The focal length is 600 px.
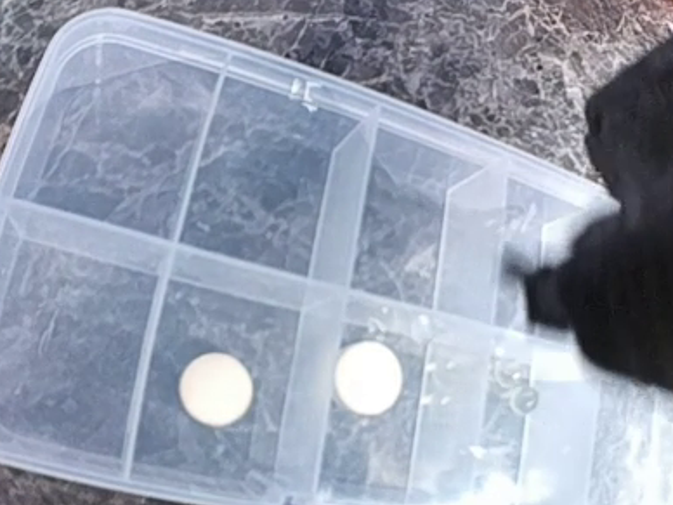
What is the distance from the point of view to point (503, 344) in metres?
0.11

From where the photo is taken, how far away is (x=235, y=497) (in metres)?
0.09

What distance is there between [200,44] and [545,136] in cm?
8.1

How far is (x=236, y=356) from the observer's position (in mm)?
94

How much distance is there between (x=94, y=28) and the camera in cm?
9.9

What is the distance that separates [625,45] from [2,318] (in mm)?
173

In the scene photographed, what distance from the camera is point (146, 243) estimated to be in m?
0.09

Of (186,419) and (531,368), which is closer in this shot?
(186,419)

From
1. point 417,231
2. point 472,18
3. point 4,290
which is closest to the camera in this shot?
point 4,290

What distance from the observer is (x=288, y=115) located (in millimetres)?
109

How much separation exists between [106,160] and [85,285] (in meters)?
0.02

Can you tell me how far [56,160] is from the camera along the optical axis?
0.09 m

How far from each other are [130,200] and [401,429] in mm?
60

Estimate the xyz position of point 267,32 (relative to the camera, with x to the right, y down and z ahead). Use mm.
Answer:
(-14, -44, 113)

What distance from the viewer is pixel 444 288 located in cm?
11.1

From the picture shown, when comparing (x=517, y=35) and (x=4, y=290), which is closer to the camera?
(x=4, y=290)

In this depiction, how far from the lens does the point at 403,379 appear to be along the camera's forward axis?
4.05 inches

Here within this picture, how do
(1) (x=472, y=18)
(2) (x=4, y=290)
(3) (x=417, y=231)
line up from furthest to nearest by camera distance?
1. (1) (x=472, y=18)
2. (3) (x=417, y=231)
3. (2) (x=4, y=290)

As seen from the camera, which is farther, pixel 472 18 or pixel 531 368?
pixel 472 18

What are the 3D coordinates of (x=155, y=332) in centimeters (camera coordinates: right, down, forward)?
(-2.9, 1.2, 9.1)

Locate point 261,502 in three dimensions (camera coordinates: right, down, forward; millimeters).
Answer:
(-12, 39, 87)

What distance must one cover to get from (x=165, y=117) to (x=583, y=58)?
111 mm

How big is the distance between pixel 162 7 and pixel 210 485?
0.09 m
